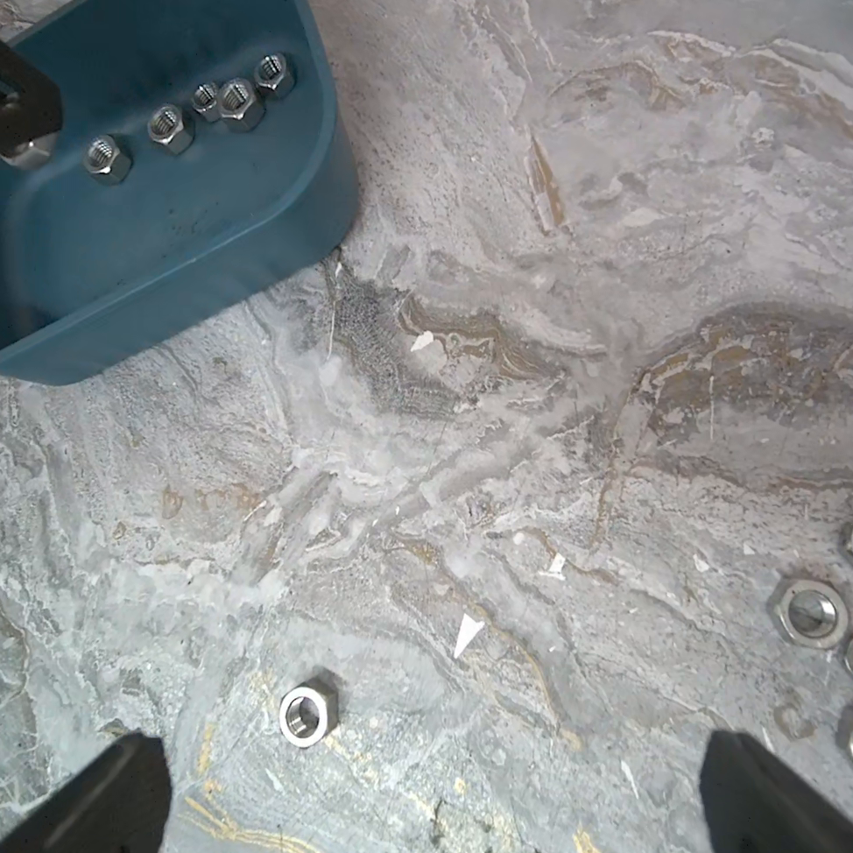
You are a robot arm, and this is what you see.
Prompt: What's the along-axis gap between the gripper tips and the nut at (242, 109) in m? Number only.
Response: 0.312

Prompt: Sideways, where's the dark teal storage box at (55, 270) compared to the fingertips in m? Number only. Positive means right.
Response: -0.238

Prompt: Please report the up or down distance, in the wrist camera image, between the gripper's pointing line and the nut at (242, 109). [m] Number only. Count up as positive.
Response: +0.090

Prompt: Looking at the image, does the nut at (242, 109) sit to the right of the end effector?
Response: no

